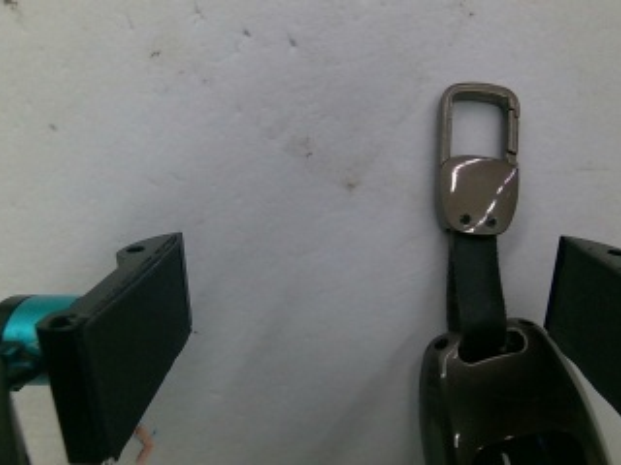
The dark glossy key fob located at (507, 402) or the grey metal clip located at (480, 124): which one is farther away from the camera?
The grey metal clip
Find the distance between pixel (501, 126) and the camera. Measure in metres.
About 0.118m
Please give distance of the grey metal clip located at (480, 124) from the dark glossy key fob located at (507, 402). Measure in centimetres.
About 7.4cm
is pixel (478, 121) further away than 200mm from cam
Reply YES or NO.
NO
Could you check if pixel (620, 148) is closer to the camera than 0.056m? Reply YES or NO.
NO
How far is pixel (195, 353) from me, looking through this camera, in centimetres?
About 11.8cm
